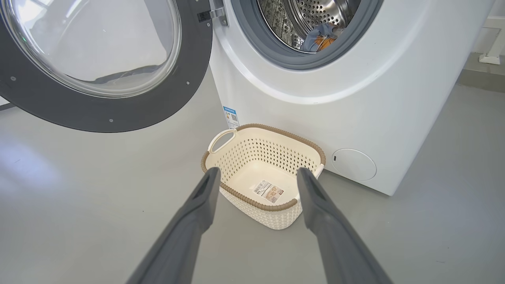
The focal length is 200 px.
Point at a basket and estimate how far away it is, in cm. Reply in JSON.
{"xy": [258, 159], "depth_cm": 62.5}
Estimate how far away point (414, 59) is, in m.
0.277
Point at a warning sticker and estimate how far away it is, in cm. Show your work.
Position in the image: (267, 190)
Endpoints: (258, 185), (279, 197)
Apparent size = √((279 − 258)² + (197 − 185)²) = 24 px
True size ≈ 7.1 cm
Depth = focal length × true size / apparent size = 200 × 7.1 / 24 = 59.2 cm
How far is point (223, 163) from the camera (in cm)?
55.2
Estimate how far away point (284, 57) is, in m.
0.436
